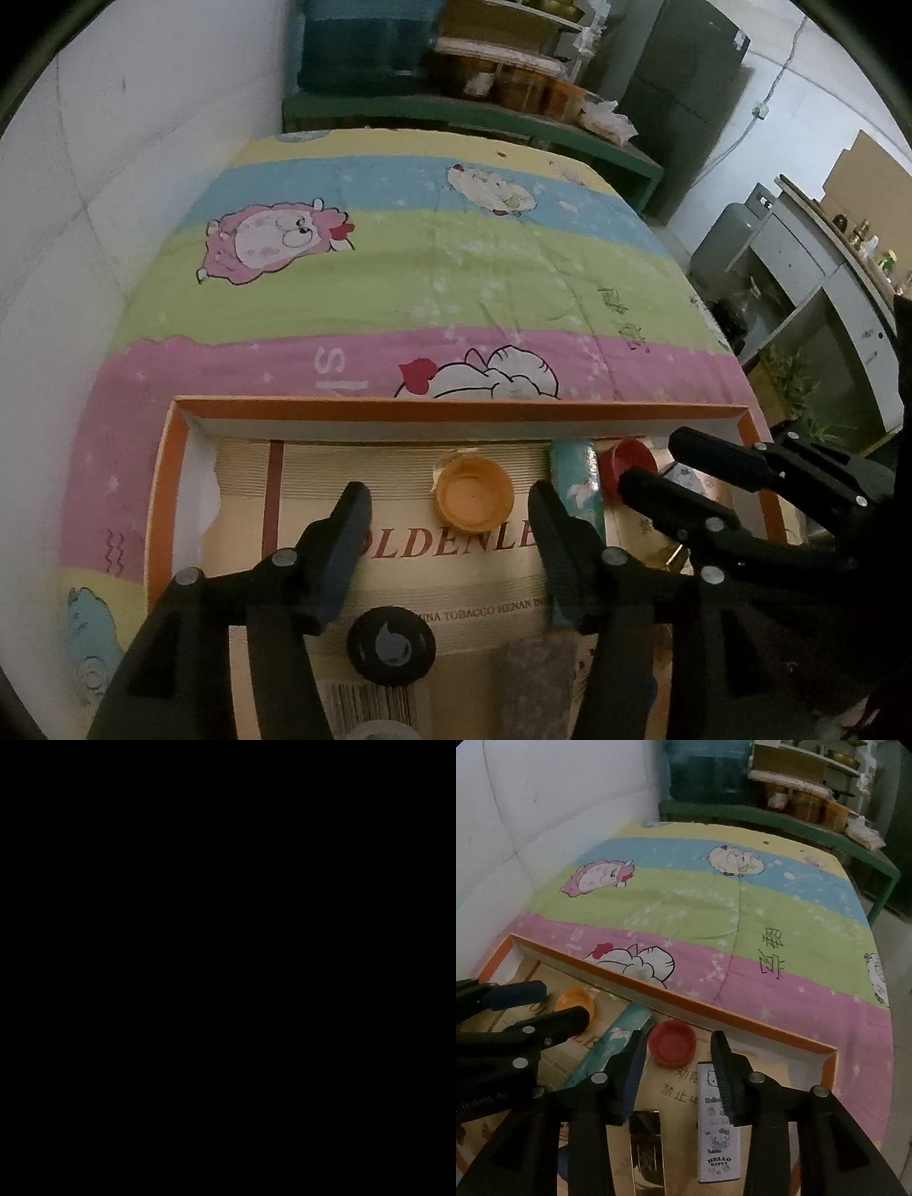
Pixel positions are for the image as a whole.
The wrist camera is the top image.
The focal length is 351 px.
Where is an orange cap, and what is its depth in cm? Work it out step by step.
Pixel: (473, 493)
Edges: (431, 493), (515, 493)
Apparent size = 515 - 431 = 84 px
Real size ≈ 3.3 cm
Depth = focal length * real size / apparent size = 351 * 3.3 / 84 = 13.8 cm
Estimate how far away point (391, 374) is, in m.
0.16
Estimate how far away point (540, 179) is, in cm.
33.7
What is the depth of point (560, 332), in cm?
20.1
